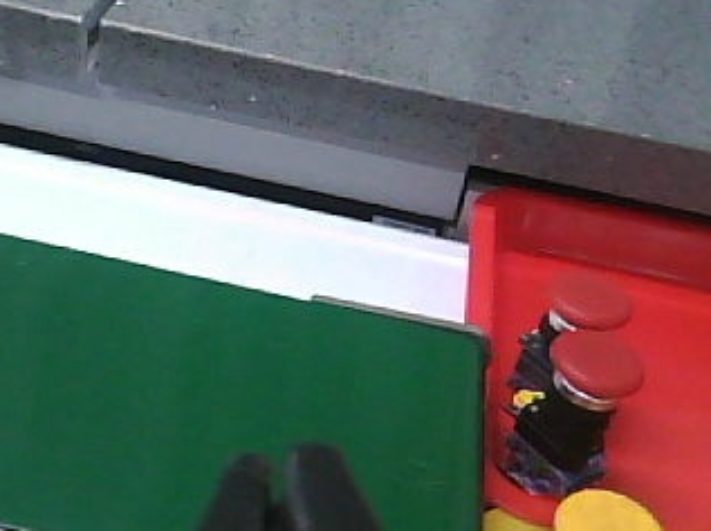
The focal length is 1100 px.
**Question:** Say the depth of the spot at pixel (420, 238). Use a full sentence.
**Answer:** The camera sees the spot at pixel (420, 238) at a depth of 655mm.

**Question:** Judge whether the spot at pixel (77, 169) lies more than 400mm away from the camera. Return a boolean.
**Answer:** True

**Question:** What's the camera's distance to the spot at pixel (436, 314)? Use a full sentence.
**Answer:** The distance from the camera to the spot at pixel (436, 314) comes out to 597mm.

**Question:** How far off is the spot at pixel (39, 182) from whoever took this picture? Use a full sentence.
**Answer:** The image puts the spot at pixel (39, 182) at a depth of 633mm.

